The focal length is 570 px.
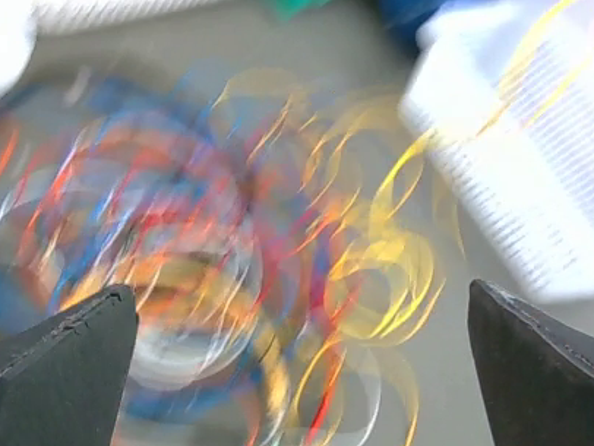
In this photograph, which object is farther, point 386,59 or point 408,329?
point 386,59

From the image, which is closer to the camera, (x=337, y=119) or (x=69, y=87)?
(x=69, y=87)

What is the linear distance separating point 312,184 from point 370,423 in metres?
0.219

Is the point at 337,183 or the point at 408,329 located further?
the point at 337,183

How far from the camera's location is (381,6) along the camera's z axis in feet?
2.465

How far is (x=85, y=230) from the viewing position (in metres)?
0.407

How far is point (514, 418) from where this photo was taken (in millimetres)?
116

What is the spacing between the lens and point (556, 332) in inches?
4.16

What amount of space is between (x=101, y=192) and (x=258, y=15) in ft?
0.988

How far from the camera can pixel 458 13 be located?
0.625 meters

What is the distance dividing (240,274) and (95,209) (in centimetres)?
11.9

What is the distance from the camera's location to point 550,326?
0.110 meters

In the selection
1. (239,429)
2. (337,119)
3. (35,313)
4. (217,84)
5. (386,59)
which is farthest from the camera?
(386,59)

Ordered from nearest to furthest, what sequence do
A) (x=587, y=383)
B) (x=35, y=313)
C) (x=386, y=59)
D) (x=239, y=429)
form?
(x=587, y=383), (x=35, y=313), (x=239, y=429), (x=386, y=59)

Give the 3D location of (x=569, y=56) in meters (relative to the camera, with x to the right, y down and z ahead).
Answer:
(0.344, -0.210, 0.718)

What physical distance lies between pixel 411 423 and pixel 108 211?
29.3cm

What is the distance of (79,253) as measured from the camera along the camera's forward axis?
0.396 metres

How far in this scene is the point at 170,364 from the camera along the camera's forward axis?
1.272 ft

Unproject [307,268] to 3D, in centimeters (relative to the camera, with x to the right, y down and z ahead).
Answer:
(0.9, 3.9, 48.9)

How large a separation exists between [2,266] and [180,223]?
0.427 ft

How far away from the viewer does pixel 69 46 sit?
48.3 cm

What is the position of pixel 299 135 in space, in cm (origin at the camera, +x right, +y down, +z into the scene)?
(0.2, -8.7, 56.6)

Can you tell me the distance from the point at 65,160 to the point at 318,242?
0.220m
